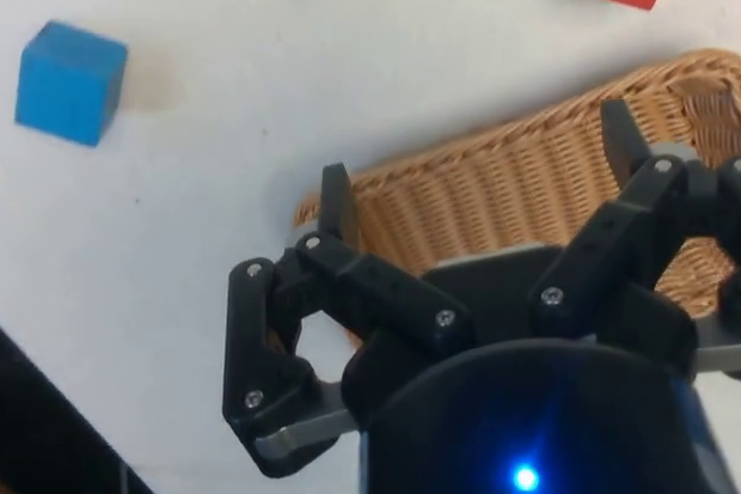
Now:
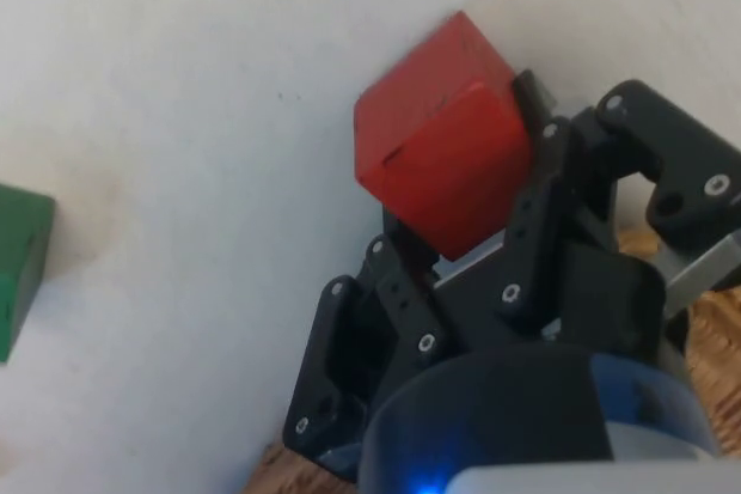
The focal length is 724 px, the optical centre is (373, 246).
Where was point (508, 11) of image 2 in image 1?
out of view
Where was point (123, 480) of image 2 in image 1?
[239, 158]
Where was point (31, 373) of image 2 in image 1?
[243, 29]
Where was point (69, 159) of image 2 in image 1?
out of view
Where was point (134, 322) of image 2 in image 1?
[344, 17]
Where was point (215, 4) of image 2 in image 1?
out of view
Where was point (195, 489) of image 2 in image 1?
[284, 190]
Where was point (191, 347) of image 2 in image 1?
[367, 58]
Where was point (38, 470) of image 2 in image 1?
[182, 121]
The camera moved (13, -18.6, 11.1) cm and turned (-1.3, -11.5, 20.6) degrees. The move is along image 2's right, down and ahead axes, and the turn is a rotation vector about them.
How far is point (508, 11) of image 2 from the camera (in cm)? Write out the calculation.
Same point in image 1: out of view, so can't triangulate
Estimated depth: about 25.1 cm
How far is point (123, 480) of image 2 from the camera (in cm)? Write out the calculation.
Same point in image 1: (239, 158)
Lens distortion: small
Without the rotation = (239, 158) rotated by (1.3, 11.5, -20.6) degrees = (358, 170)
Shift in y = 170 - 480 = -310 px
Pixels from centre = 170 - 246 = -76 px
Depth = (focal length * move down - pixels from centre * move ahead) / shift = (724 * (-18.6) - (-76) * 11.1) / (-310) = (-13466.4 - (-843.6)) / (-310) = -12622.8 / (-310) = 40.7 cm
